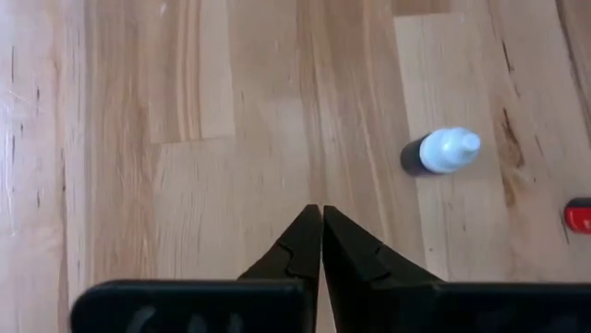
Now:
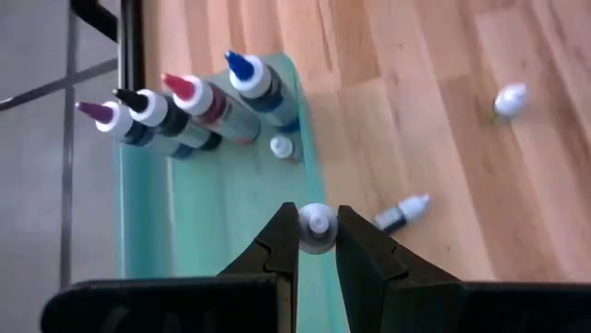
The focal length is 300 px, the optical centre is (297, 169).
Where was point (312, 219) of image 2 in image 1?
moved
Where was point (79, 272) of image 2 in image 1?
out of view
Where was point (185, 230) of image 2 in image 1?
out of view
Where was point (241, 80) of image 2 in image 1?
out of view
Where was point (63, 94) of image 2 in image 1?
out of view
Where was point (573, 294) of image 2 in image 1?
on the gripper
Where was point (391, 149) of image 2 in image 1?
out of view
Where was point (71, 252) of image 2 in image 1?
out of view
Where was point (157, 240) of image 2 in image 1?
out of view
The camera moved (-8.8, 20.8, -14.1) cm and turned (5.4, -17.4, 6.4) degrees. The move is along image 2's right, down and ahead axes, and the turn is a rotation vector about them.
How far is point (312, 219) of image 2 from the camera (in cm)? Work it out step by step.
In image 1: it moved, so can't triangulate
Depth by eye ≈ 10.2 cm
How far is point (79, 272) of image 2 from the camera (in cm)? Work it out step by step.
In image 1: out of view, so can't triangulate
Depth by eye ≈ 141.7 cm
